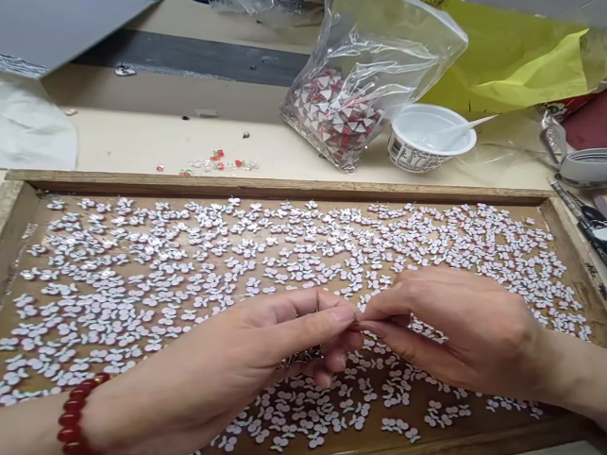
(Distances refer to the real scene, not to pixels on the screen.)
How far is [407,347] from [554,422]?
0.555 feet

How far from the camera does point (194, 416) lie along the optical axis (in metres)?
0.12

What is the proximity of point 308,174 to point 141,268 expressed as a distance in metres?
0.18

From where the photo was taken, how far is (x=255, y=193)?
10.50 inches

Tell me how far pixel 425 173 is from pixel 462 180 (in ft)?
0.14

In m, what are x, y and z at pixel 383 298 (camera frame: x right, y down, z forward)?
(0.039, 0.046, 0.137)

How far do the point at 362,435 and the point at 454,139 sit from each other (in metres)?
0.35

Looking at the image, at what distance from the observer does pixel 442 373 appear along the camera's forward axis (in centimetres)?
13.3

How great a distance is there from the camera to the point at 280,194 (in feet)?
0.88

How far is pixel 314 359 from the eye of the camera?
0.580 feet

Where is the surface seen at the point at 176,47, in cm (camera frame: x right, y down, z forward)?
(-14.0, -27.1, 39.5)

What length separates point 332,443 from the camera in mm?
175

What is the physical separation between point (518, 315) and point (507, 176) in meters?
0.29

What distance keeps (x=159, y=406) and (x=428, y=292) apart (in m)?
0.12

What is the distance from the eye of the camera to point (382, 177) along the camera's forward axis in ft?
1.01

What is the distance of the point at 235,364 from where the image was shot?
0.394ft

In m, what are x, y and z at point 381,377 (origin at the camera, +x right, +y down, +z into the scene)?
(0.057, 0.142, 0.196)

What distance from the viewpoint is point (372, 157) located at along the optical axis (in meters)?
0.32
